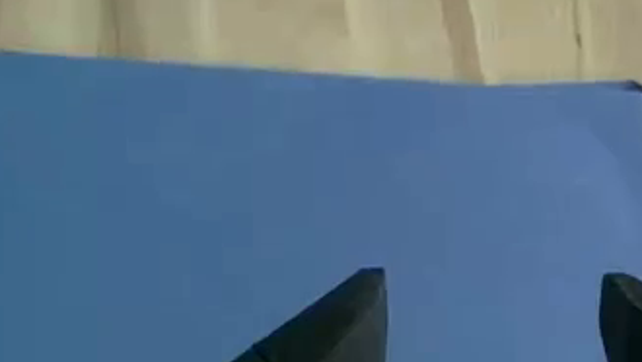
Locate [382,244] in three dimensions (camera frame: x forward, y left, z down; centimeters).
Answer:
(19.9, -2.0, 2.0)

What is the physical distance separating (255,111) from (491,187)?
81 mm

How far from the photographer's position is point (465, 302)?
193mm

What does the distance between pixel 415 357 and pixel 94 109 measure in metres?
0.127

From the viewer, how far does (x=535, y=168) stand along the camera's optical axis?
0.202 m

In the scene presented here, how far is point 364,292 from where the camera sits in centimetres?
9.3

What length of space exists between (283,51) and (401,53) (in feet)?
0.131

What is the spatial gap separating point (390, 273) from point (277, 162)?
51 mm

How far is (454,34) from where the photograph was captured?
0.714 feet

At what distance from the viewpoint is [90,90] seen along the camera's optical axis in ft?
0.715

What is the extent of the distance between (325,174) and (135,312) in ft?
0.229

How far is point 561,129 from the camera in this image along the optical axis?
0.205 m

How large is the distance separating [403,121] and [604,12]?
3.40 inches

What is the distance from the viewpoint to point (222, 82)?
0.216 m

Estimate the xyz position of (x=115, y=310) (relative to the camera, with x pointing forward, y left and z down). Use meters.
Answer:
(0.199, 0.059, 0.038)

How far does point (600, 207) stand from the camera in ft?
0.648

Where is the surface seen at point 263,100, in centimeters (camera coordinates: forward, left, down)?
(21.4, 1.8, -2.6)

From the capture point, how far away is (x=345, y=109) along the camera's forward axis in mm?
212
